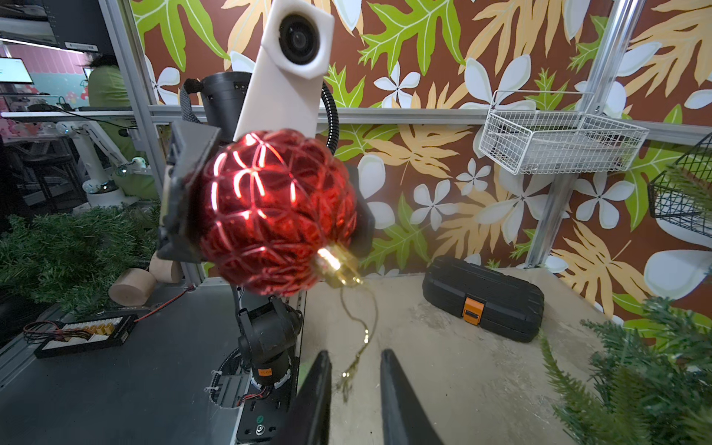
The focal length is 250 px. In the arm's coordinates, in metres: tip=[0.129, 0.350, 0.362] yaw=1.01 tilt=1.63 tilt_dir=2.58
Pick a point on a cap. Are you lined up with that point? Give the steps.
Cap: pixel (338, 265)
Going straight down, the gripper lands at: (356, 364)
Offset right in the picture ≈ -0.006 m
Offset up in the picture ≈ -0.003 m
Picture right, in the arm's axes = (cos(yaw), sin(yaw)) = (cos(1.01), sin(1.01)) = (0.532, 0.847)
Picture up, in the arm's axes = (-sin(yaw), cos(yaw)) = (-0.847, 0.532)
Move = offset right · picture right + offset up · picture up = -0.006 · (0.532, 0.847) + (-0.003) · (-0.847, 0.532) = (-0.001, -0.007) m
Goal = tip + move = (0.129, 0.350) + (-0.001, -0.007) = (0.128, 0.343) m
Distance to move = √((-0.001)² + (-0.007)²) = 0.007 m
Lined up (within 0.02 m)? 0.007 < 0.02, so yes
